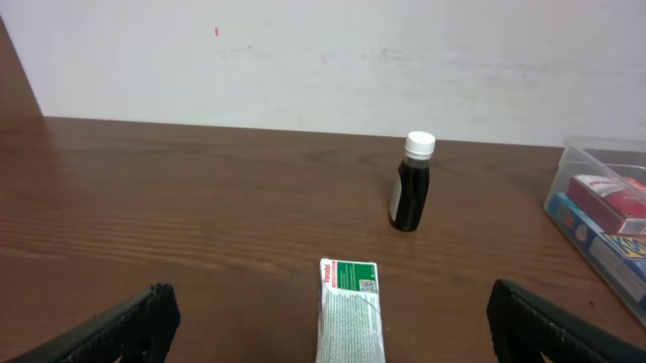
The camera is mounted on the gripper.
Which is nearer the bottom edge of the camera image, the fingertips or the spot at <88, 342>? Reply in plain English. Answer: The spot at <88, 342> is closer to the bottom edge than the fingertips.
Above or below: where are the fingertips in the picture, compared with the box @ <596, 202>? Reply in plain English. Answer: In the picture, the fingertips are below the box @ <596, 202>.
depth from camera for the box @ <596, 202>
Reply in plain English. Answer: Looking through the camera, the box @ <596, 202> is about 36.2 cm away.
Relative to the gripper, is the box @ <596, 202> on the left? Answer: no
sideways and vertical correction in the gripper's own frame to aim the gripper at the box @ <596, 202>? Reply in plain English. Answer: The sideways and vertical offset from the gripper's axis to the box @ <596, 202> is 30.3 cm to the right and 10.7 cm down.
